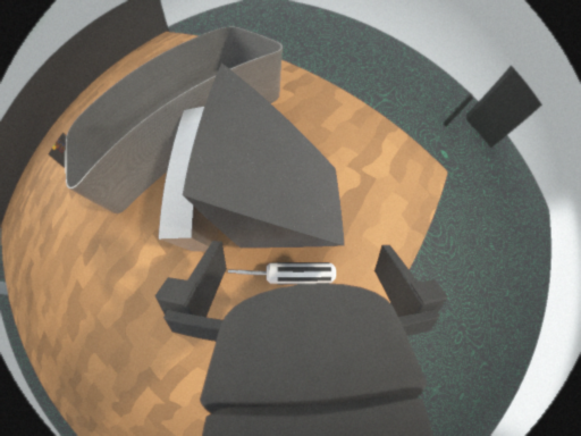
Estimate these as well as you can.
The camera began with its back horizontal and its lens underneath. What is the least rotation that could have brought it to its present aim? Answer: ~17°
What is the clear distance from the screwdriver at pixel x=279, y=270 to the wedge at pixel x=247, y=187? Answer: ~1.5 centimeters
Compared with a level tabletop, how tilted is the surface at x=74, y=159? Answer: ~90°
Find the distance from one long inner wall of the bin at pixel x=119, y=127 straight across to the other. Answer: ~14.9 centimeters
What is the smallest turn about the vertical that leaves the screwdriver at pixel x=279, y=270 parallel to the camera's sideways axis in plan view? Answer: ~0°
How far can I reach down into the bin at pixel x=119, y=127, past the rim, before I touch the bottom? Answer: ~8.2 centimeters
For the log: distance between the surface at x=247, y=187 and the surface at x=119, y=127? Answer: ~31.6 centimeters
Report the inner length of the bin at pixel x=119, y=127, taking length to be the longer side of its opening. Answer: ~30.1 centimeters
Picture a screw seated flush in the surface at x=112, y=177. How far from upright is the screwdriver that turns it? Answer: ~90°
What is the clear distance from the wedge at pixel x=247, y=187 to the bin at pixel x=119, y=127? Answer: ~6.7 centimeters
